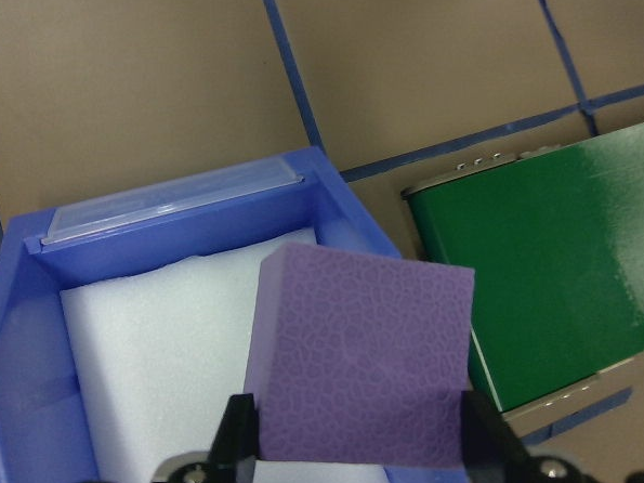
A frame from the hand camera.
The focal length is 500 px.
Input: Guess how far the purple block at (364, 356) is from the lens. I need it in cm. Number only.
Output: 14.2
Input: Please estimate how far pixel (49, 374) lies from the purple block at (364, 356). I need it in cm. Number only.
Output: 21.6
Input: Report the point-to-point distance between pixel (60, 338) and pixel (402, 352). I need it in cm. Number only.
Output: 24.5
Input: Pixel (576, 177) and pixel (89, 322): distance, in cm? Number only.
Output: 34.4
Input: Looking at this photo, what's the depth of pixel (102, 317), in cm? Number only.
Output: 32.3
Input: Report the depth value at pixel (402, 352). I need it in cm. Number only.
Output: 14.5
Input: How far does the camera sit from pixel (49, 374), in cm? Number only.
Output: 27.8
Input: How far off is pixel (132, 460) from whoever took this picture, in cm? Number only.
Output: 31.3
